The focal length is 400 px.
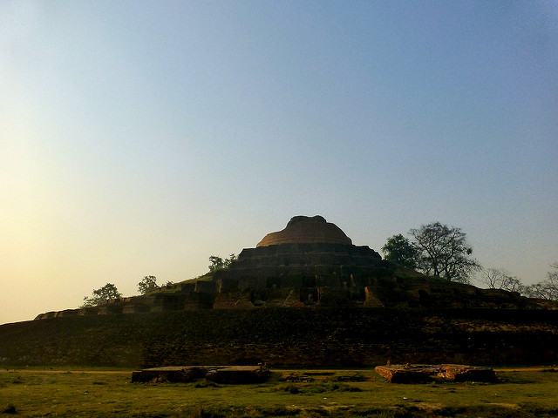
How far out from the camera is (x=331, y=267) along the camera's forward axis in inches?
1427

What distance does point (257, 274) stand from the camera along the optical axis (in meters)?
36.0

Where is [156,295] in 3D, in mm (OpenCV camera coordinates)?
(-9446, 6689, 30938)

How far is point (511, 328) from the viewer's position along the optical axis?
2131cm

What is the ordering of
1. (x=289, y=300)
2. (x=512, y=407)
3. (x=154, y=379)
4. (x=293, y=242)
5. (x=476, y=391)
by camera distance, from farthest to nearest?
(x=293, y=242)
(x=289, y=300)
(x=154, y=379)
(x=476, y=391)
(x=512, y=407)

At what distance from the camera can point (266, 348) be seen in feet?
65.1

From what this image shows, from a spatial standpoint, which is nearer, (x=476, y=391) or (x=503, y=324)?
(x=476, y=391)

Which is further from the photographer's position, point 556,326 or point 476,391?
point 556,326

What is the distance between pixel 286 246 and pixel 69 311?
20.8 meters

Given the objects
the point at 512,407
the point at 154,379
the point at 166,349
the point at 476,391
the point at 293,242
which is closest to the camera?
the point at 512,407

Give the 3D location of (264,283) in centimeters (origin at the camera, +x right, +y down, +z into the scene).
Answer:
(-113, 586, 3153)

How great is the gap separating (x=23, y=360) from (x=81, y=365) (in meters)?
4.37

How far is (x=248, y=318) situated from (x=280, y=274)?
1227 cm

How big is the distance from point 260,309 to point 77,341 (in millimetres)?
10917

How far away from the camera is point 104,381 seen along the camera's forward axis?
45.9 ft

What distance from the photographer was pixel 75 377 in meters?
15.8

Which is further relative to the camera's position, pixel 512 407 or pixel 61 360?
pixel 61 360

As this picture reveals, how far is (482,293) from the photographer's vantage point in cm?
3003

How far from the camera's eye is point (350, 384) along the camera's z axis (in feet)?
40.1

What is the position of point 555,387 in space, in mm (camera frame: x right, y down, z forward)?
(8150, 5249, 11812)

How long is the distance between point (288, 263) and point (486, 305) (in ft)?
59.4

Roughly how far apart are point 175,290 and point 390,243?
91.1ft

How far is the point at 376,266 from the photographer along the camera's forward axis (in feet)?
130
